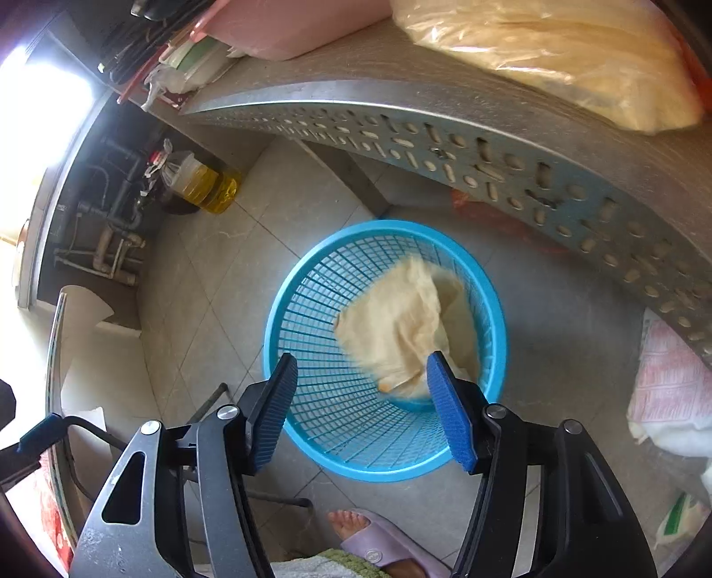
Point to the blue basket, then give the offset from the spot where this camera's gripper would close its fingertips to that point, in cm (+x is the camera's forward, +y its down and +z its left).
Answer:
(312, 271), offset (21.8, -6.4, 6.8)

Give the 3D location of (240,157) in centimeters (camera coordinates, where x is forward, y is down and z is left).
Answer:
(82.8, -48.8, 44.5)

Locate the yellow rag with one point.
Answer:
(410, 320)

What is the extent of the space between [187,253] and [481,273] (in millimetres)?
1105

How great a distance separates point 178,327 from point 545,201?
3.546ft

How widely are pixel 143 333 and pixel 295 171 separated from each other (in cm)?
110.2

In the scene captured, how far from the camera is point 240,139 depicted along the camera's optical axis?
2.576 feet

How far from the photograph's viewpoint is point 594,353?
0.302 metres

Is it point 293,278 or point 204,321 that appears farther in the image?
point 204,321

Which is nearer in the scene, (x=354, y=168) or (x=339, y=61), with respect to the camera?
(x=339, y=61)

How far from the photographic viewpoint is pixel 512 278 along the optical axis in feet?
1.287

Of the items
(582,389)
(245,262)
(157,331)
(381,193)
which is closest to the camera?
(582,389)

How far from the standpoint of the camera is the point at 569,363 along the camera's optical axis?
32.1cm

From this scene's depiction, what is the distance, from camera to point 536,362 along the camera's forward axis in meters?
0.348

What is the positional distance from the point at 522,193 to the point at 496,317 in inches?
5.11

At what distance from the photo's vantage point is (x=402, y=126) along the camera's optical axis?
0.138 m

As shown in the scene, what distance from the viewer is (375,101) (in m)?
0.132

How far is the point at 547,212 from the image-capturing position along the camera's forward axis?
11.5 centimetres

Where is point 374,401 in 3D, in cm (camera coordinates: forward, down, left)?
(35.0, 14.6, -1.4)
